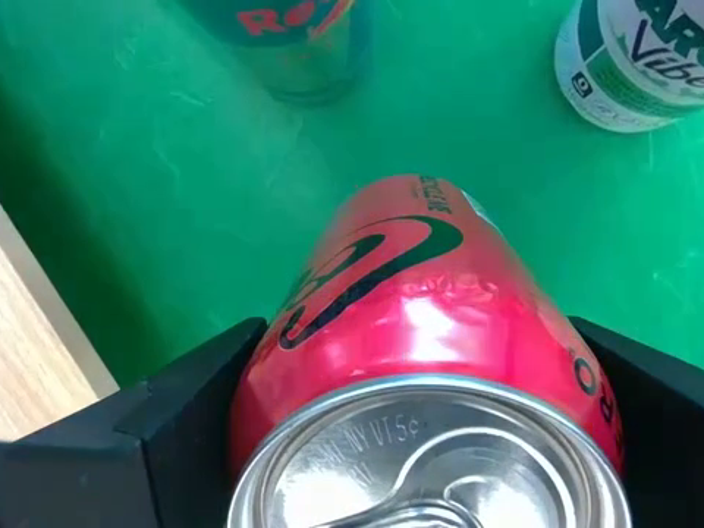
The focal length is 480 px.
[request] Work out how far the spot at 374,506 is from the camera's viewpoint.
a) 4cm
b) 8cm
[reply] b)
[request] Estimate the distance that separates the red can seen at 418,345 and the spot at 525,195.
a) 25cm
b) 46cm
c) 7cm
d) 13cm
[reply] d)
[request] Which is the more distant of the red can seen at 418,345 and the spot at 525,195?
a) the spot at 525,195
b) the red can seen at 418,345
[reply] a)
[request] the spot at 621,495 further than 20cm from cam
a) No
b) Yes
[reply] a)
